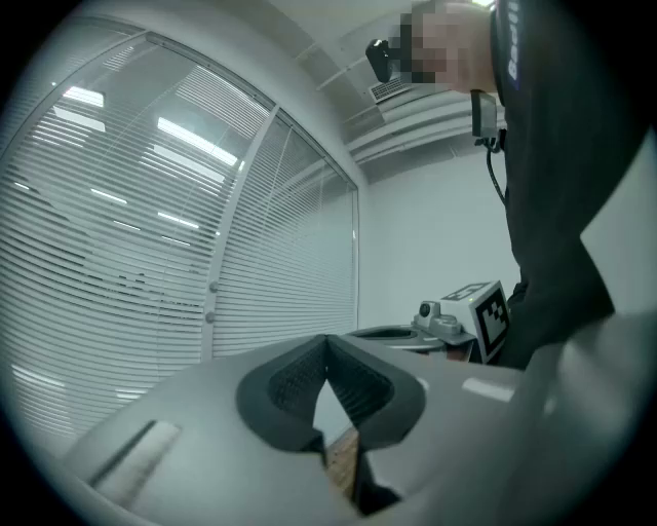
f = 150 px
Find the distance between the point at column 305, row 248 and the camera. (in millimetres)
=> It's about 811 millimetres away.
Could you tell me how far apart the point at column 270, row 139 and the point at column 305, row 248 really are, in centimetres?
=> Around 65.4 centimetres.
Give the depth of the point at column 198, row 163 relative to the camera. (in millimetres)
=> 429 millimetres, roughly.
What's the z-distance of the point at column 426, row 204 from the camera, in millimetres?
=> The camera is 1154 millimetres from the point at column 426, row 204.
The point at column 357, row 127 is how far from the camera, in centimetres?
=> 145.8 centimetres, roughly.
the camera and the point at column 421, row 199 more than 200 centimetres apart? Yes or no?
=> no
